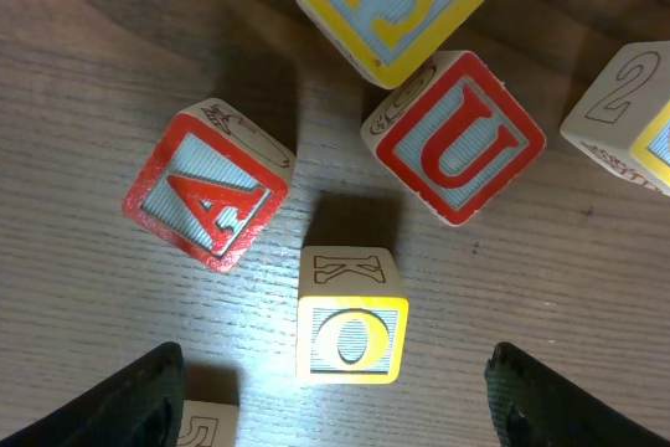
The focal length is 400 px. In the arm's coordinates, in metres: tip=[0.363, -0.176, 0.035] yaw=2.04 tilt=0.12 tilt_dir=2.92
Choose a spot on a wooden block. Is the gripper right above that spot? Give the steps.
Wooden block: at (645, 123)
Where the gripper would land: (325, 328)
Error right in the picture ≈ 0.074 m
Error up in the picture ≈ 0.055 m
Picture right, in the arm's axes = (cos(yaw), sin(yaw)) = (cos(2.04), sin(2.04)) = (-0.452, 0.892)
Picture up, in the arm's axes = (-sin(yaw), cos(yaw)) = (-0.892, -0.452)
Move = error right × picture right + error up × picture up = 0.074 × (-0.452, 0.892) + 0.055 × (-0.892, -0.452) = (-0.083, 0.041) m
Target = tip + move = (0.363, -0.176) + (-0.083, 0.041) = (0.280, -0.135) m
Length of the move = √((-0.083)² + 0.041²) = 0.093 m
Lined up (within 0.02 m)? 0.093 ≥ 0.02, so no
